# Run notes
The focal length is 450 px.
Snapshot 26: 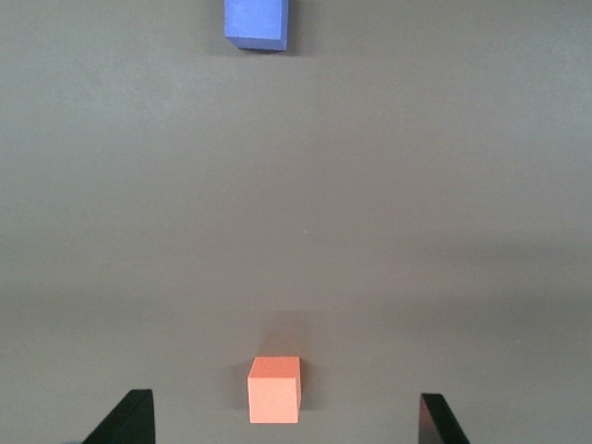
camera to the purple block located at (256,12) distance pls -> 0.479m
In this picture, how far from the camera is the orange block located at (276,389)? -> 0.553m
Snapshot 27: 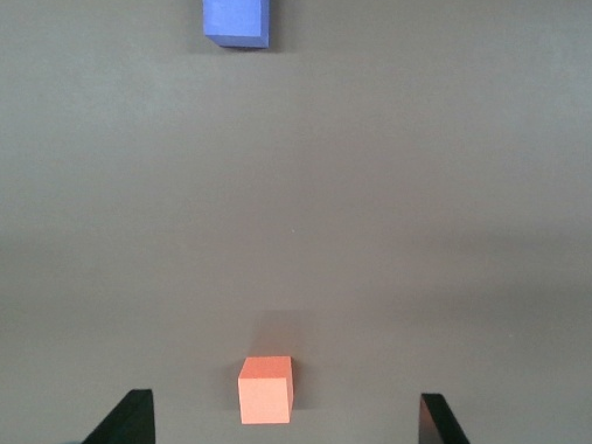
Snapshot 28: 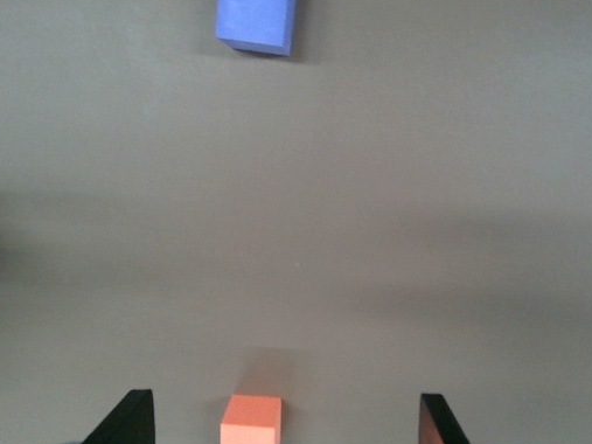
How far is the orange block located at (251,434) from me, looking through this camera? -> 0.491m
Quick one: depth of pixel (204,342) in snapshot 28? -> 0.533m
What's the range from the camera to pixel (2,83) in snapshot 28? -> 0.485m
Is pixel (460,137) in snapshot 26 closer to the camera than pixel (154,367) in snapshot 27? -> yes
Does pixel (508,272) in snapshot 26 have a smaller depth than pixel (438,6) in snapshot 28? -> no
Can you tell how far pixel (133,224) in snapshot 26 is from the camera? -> 0.587m
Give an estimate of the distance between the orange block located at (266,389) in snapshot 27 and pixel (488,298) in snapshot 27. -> 0.304m
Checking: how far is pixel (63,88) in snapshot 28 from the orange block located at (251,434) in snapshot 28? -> 0.417m
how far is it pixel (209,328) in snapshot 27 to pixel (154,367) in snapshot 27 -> 0.097m
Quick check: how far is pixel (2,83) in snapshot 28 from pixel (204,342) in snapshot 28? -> 0.349m
